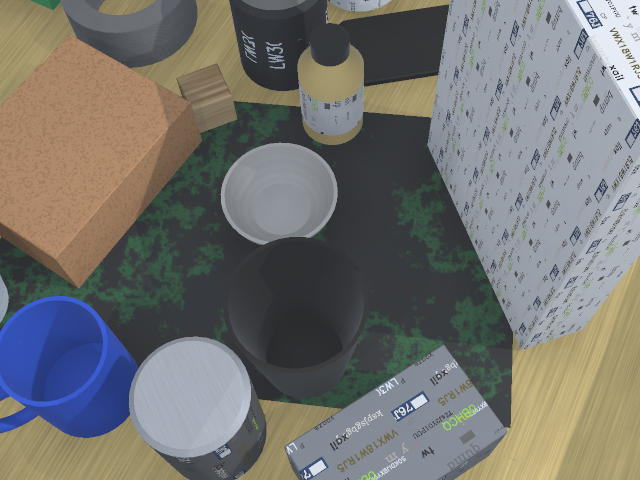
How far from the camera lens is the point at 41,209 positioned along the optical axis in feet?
2.002

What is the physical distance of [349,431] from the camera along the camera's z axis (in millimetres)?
510

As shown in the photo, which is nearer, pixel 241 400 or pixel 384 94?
pixel 241 400

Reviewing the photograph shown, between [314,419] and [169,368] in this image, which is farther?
[314,419]

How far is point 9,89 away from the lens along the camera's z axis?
73.1 centimetres

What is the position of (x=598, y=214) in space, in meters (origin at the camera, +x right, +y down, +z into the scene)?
(0.141, -0.013, 0.416)

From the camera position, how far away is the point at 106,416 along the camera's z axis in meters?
0.569

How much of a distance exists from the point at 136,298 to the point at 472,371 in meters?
0.262

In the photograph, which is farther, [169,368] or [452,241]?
[452,241]

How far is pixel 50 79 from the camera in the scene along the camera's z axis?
0.661 metres

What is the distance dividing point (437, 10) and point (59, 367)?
44.4 cm

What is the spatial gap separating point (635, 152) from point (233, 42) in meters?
0.461

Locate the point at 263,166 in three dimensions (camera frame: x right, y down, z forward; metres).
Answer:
(-0.046, -0.060, 0.668)

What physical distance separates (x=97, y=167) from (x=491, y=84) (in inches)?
11.85

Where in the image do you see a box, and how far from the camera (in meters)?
(85,156), 0.628 meters

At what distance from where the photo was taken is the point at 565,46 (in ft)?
1.297

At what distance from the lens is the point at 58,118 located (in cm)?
64.4

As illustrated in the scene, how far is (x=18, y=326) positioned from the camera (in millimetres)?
545
